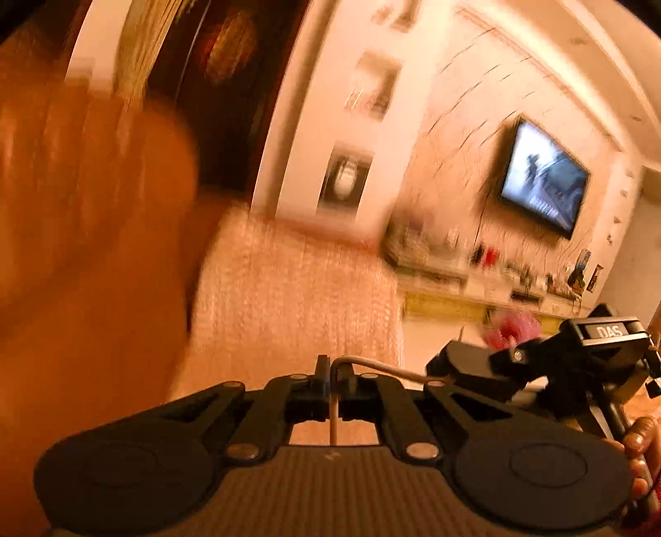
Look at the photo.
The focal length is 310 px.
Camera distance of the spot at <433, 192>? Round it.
about 1.83 meters
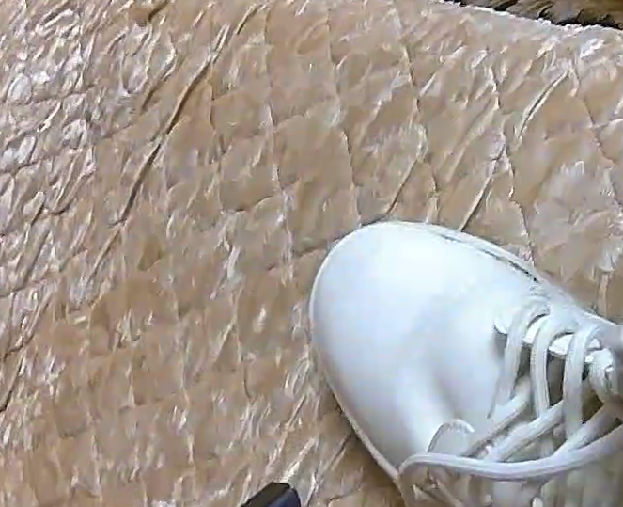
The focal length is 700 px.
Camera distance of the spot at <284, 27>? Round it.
about 0.44 meters
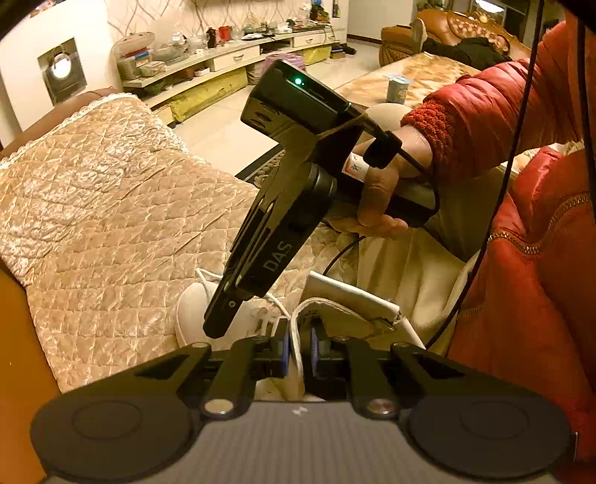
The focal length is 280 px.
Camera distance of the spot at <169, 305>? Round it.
about 0.36 meters
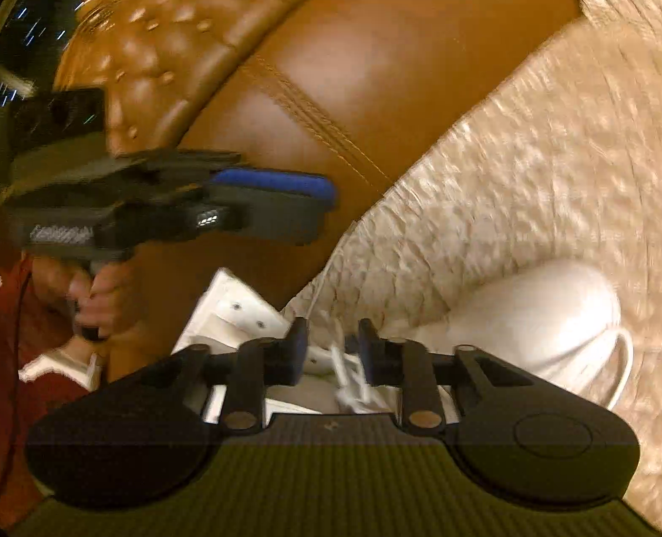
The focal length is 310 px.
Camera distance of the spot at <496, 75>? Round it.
about 0.33 meters
